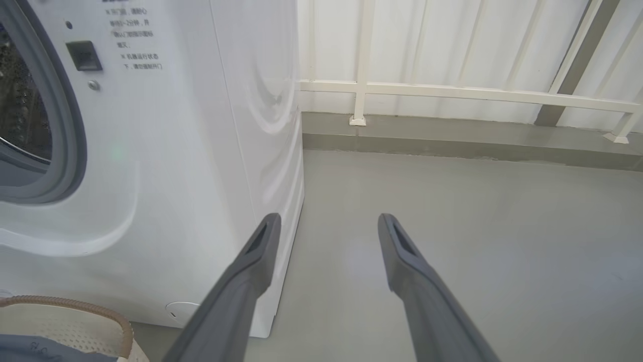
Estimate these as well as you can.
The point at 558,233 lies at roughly 614 mm from the camera.
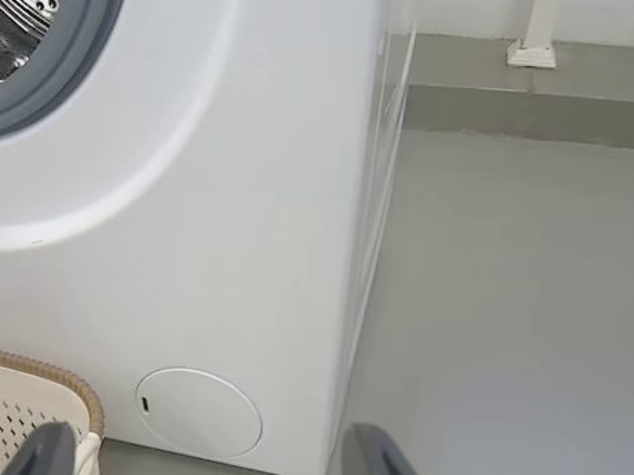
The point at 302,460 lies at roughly 514 mm from the camera.
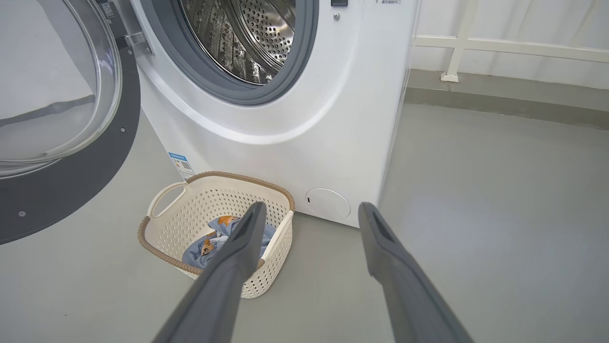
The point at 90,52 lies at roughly 362 mm from the camera.
